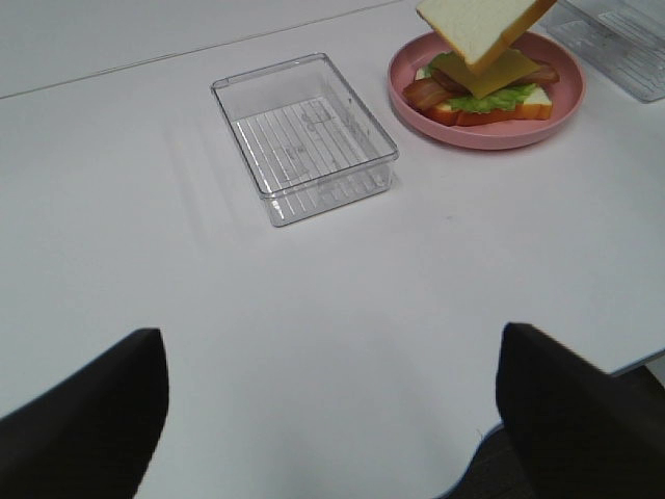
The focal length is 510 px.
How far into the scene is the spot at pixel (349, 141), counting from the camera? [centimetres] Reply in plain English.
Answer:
Estimated at 54.7cm.
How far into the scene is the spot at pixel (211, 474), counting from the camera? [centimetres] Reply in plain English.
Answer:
Estimated at 33.7cm.
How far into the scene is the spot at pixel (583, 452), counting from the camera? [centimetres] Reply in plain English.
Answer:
Estimated at 8.6cm.
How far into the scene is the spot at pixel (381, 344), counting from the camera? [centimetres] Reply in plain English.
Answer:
Estimated at 39.1cm.
